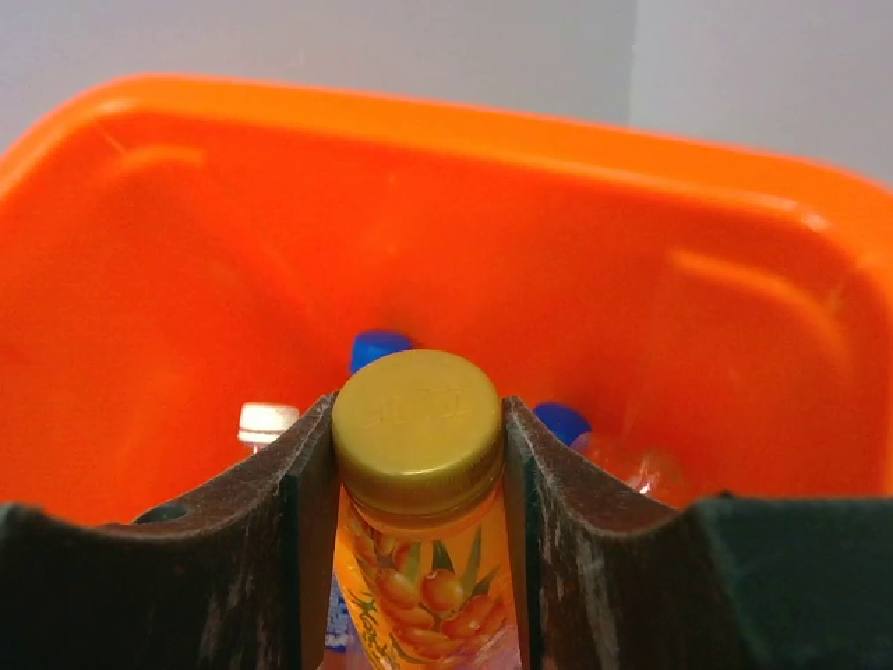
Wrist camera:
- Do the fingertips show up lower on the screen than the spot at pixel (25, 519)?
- Nope
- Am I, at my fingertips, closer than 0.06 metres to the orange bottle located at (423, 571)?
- Yep
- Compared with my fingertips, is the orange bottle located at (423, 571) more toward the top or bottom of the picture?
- Bottom
